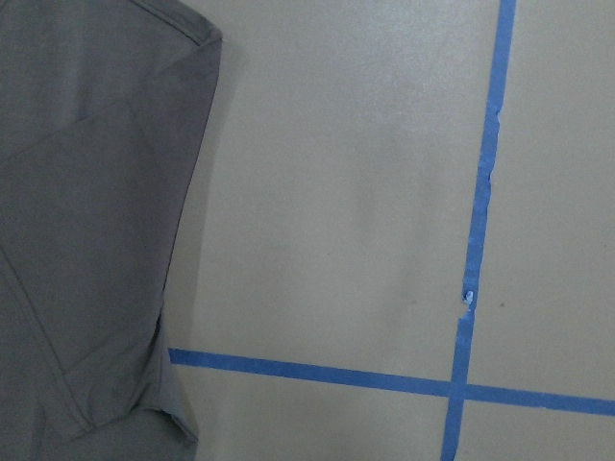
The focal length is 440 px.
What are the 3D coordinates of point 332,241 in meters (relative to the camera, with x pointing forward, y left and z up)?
(0.281, -0.015, -0.008)

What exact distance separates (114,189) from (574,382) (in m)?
0.314

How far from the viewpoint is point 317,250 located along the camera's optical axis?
28.1 centimetres

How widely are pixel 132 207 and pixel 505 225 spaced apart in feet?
0.771

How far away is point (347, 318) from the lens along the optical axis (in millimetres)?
281

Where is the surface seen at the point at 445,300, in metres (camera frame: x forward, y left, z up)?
(0.280, -0.086, -0.045)

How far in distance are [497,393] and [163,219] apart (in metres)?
0.237

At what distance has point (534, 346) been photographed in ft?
0.916

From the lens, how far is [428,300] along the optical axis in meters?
0.280

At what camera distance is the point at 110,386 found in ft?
0.915

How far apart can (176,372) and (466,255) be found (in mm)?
198

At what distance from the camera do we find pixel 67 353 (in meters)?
0.279

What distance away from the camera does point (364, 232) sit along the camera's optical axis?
28.1 centimetres

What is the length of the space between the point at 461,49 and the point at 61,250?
28.2cm

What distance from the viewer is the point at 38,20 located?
0.929ft

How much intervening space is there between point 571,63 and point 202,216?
0.252 meters

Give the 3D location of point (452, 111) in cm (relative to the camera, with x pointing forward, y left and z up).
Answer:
(28.0, -9.0, 7.4)

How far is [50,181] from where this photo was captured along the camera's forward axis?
28.0 cm
